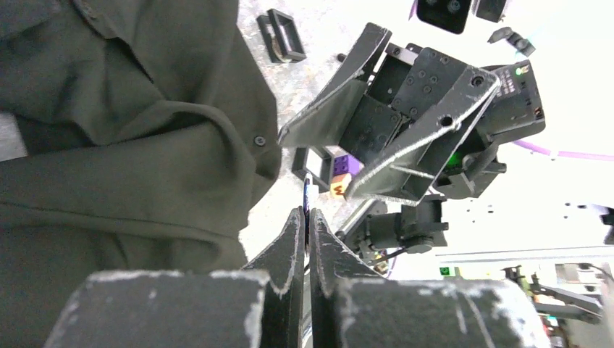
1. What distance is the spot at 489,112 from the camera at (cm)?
27.3 cm.
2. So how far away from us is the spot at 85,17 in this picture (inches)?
9.1 in.
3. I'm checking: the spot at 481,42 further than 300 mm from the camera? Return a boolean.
True
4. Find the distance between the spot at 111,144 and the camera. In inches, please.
8.6 in.
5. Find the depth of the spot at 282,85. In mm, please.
476 mm.
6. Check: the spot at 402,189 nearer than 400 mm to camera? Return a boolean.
True
